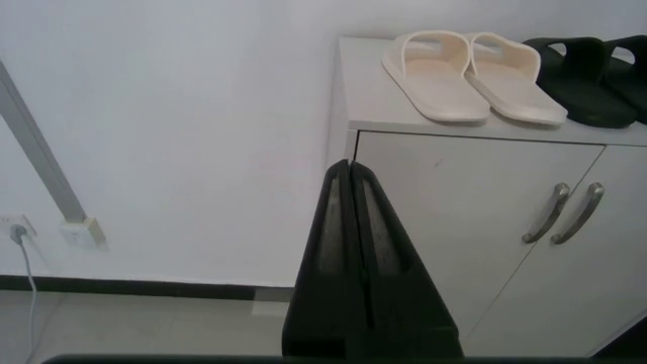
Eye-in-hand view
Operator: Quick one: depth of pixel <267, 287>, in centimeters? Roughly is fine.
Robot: About 81 centimeters from the camera.
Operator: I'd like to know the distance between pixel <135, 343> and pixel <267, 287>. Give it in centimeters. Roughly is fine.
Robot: About 32 centimeters, straight-line.
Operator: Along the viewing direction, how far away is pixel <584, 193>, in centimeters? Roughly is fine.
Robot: About 32 centimeters from the camera.
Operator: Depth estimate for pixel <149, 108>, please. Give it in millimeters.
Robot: 535 millimeters, roughly.
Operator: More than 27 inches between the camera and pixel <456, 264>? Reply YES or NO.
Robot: NO
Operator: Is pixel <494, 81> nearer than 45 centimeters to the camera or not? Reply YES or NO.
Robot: YES
